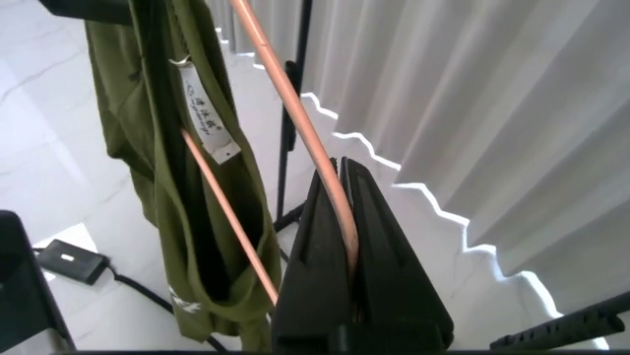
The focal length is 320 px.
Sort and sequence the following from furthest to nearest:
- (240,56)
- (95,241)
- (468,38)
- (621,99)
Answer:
(240,56) → (95,241) → (468,38) → (621,99)

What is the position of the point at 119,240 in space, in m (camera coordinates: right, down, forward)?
(-0.724, 0.231, 1.183)

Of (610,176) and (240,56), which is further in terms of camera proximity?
(240,56)

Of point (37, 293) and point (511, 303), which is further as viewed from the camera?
point (511, 303)

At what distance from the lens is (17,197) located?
1.228 meters

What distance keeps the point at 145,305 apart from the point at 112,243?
0.933 feet

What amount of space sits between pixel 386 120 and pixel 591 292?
3.206 ft

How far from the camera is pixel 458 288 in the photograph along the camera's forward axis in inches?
48.77

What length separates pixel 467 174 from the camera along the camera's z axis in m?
1.240

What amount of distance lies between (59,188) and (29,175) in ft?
0.513

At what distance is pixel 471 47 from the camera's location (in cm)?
101.4

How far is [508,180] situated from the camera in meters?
1.138

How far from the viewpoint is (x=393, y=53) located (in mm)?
1269

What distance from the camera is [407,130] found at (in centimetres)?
139.0

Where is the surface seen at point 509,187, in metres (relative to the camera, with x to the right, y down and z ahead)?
(0.713, 0.034, 1.141)

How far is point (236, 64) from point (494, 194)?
157.8 centimetres

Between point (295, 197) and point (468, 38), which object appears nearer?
point (468, 38)

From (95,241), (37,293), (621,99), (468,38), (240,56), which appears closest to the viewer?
(37,293)

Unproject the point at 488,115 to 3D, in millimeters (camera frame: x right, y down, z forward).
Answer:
(605, -214, 1081)

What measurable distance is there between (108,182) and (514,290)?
67.93 inches

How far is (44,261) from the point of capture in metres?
1.064

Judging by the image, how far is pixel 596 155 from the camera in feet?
2.922

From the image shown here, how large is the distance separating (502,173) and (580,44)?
1.529 feet
